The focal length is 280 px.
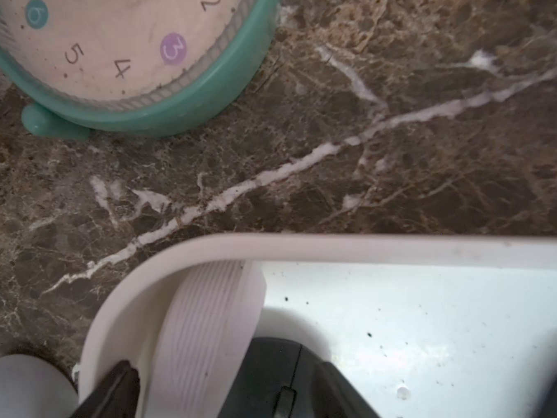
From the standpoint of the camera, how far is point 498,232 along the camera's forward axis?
0.138 metres

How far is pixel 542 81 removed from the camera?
0.433ft

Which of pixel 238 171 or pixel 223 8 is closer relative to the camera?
pixel 223 8

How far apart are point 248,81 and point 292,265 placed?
81mm

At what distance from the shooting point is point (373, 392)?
0.465 feet

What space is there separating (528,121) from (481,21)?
4.2cm

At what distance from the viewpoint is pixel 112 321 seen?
2.74 inches

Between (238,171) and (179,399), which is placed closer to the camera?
(179,399)

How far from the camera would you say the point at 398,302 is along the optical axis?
0.452 ft

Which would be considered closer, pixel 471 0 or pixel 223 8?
pixel 223 8

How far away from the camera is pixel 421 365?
141 mm

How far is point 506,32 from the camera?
0.130 metres

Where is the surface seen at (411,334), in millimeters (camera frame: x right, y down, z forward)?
(59, 54, 139)

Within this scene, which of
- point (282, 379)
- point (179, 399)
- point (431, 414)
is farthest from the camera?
point (431, 414)

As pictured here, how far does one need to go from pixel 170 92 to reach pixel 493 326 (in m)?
0.162

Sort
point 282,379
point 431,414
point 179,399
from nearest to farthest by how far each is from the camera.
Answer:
point 179,399
point 282,379
point 431,414

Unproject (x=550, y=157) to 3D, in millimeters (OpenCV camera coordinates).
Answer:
(106, -19, 135)

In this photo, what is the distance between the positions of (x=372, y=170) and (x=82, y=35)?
4.98 inches

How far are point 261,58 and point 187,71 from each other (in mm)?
41

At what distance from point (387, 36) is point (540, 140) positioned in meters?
0.072

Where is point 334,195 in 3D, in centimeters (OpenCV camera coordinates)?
(2.4, -0.6, 13.4)

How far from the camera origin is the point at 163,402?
7.8 centimetres

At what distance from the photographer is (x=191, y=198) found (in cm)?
13.2
